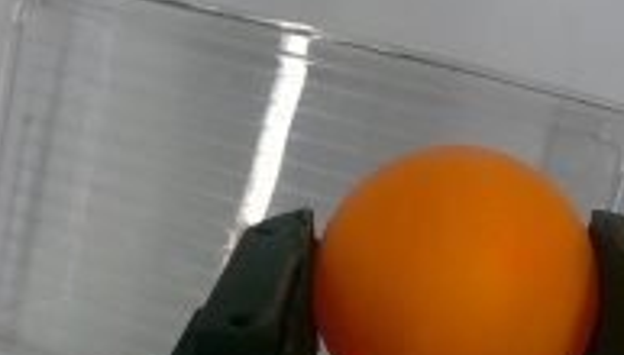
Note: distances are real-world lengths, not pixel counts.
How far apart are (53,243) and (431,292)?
0.269 meters

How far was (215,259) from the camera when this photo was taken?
11.43 inches

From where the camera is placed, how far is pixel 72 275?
31.2 cm

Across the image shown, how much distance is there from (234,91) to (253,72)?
0.036ft

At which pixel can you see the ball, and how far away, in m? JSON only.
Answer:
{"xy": [454, 282], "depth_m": 0.075}

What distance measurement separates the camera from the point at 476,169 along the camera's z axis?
0.277 feet

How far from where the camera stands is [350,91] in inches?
10.60

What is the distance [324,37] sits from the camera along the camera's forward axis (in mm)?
273

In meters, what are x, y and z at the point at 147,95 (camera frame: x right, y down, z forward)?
(-0.065, -0.033, 0.295)

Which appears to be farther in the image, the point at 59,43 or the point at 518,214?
the point at 59,43

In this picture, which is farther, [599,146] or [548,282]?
[599,146]

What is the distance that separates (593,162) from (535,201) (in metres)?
0.178

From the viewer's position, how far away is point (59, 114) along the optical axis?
309 mm

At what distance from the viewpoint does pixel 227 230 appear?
28.8cm

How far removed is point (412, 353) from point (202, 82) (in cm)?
22.6

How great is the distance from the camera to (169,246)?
29.6cm

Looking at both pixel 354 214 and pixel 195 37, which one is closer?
pixel 354 214

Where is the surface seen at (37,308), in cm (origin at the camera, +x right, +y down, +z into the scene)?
(-11.9, 5.8, 31.9)
